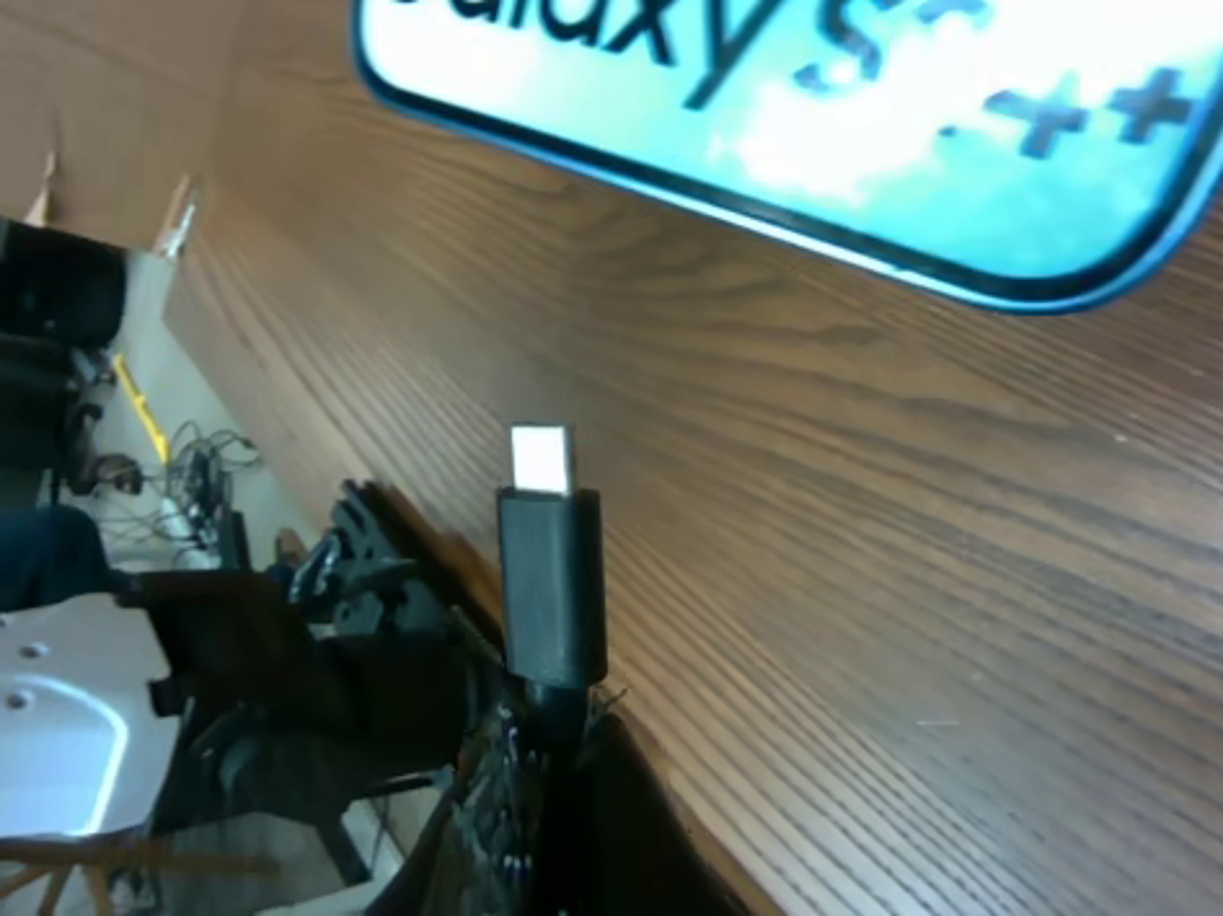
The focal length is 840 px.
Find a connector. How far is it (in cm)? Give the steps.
Position in the image: (549, 567)
Endpoints: (545, 426), (558, 700)
Span in the image = √((558 − 545)² + (700 − 426)²) = 274 px
True span ≈ 2.9 cm
Depth = focal length × true span ÷ span in the image = 840 × 2.9 ÷ 274 = 8.9 cm
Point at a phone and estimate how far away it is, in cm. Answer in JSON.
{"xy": [870, 115], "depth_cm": 5.6}
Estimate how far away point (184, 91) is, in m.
0.711
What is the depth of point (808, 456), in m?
0.306
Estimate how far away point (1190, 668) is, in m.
0.223
